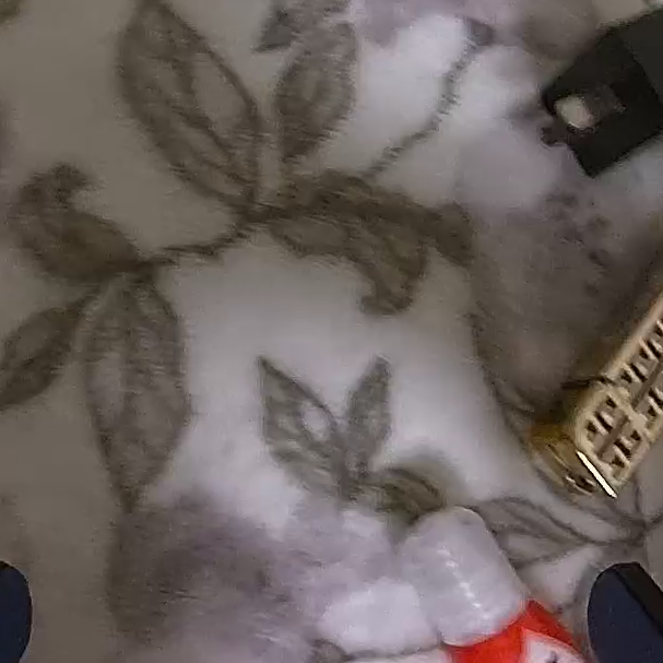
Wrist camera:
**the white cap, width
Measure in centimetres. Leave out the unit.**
1.8

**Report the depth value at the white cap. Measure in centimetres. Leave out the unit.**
12.0

